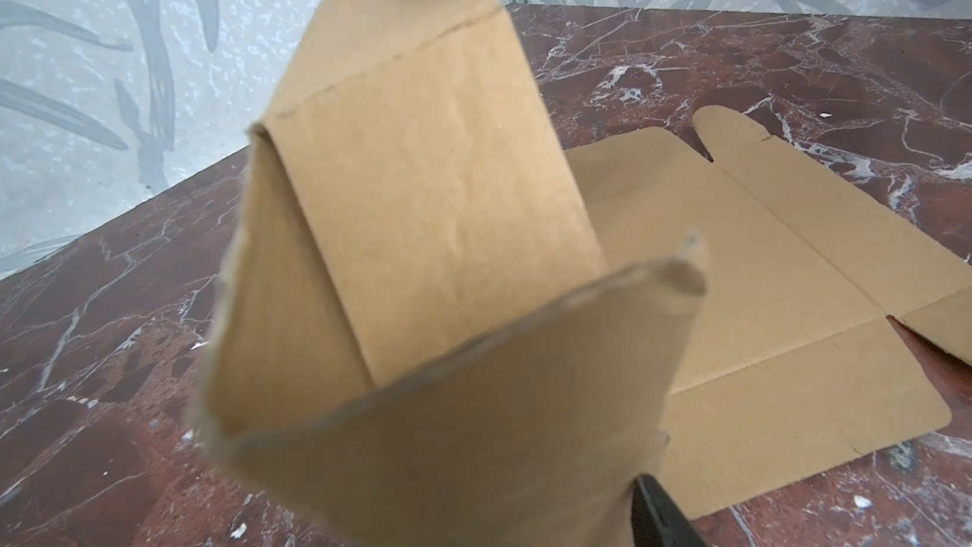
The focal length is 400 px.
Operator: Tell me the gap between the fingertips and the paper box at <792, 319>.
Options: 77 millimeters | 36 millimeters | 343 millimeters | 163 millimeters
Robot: 163 millimeters
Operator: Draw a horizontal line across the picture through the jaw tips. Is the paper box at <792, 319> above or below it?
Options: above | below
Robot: above
